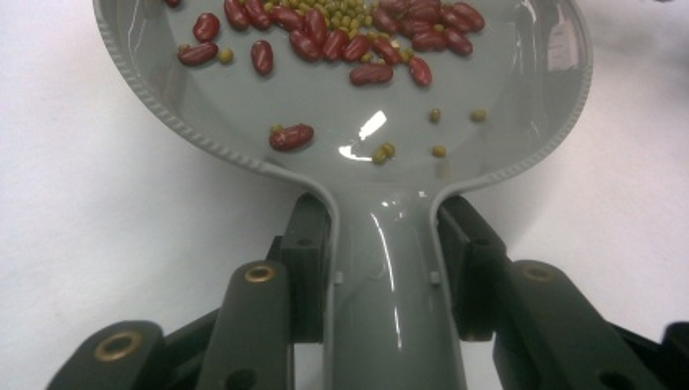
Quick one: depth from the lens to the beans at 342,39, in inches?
About 5.7 in from the camera.
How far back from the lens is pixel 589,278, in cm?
15.3 cm, roughly.
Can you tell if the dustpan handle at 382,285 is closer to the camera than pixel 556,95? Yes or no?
Yes.
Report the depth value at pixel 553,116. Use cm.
Maybe 12.9 cm.
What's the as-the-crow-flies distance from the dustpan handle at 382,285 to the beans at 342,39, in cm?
10.7 cm
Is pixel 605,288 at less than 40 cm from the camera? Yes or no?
Yes.
